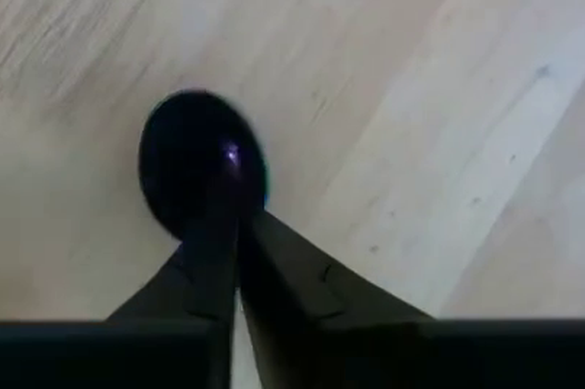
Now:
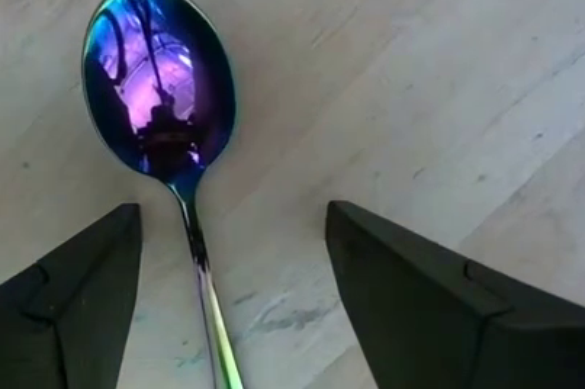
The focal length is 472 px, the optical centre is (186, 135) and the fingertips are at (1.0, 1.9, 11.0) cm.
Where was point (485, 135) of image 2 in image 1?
[470, 165]
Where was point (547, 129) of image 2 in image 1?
[519, 150]
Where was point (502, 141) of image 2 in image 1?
[486, 166]
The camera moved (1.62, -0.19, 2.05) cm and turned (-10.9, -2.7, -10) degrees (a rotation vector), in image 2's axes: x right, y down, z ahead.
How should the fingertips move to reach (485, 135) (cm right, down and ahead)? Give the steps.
Match in image 1: (470, 165)
Lens distortion: small
Corrected for the turn = (470, 165) rotated by (10.9, 2.7, 10) degrees = (498, 127)
Shift in x = 498 - 485 = 13 px
Pixels from centre = 498 - 186 = 312 px
Depth = (focal length * move right - pixels from centre * move ahead) / shift = (472 * 1.62 - 312 * 2.05) / 13 = (764.64 - 639.6) / 13 = 125.04 / 13 = 9.6 cm
Right of the camera = (x - centre x) * depth / focal length = (485 - 186) * 9.6 / 472 = 6.1 cm
Down from the camera = (y - centre y) * depth / focal length = (135 - 135) * 9.6 / 472 = 0.0 cm
Offset = (right, down, depth) - fingertips = (6.1, 0.0, 9.6) - (1.0, 1.9, 11.0) = (5.1, -1.9, -1.4) cm
Is that point where the fingertips would close? no
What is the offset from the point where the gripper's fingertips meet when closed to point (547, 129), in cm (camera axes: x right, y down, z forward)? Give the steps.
Match in image 1: (519, 150)
Lens distortion: small
Corrected for the turn = (519, 150) rotated by (10.9, 2.7, 10) degrees = (553, 121)
Shift in y = 121 - 129 = -8 px, too small to triangulate
Depth: about 9.0 cm
Right of the camera = (x - centre x) * depth / focal length = (547 - 186) * 9.0 / 472 = 6.9 cm
Down from the camera = (y - centre y) * depth / focal length = (129 - 135) * 9.0 / 472 = -0.1 cm
Offset = (right, down, depth) - fingertips = (6.9, -0.1, 9.0) - (1.0, 1.9, 11.0) = (5.9, -2.0, -2.0) cm
Is that point where the fingertips would close? no
